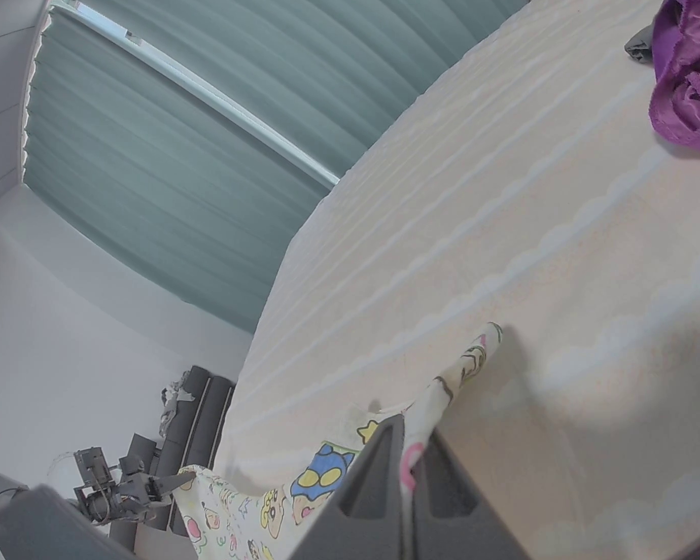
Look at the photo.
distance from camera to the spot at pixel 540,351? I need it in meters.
0.11 meters.
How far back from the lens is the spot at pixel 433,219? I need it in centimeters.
27 centimeters.
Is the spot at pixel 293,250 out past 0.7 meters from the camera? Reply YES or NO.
YES.
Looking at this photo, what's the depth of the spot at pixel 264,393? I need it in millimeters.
465 millimeters.
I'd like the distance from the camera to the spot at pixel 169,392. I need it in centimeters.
178 centimeters.
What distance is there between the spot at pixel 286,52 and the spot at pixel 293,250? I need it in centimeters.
94 centimeters.
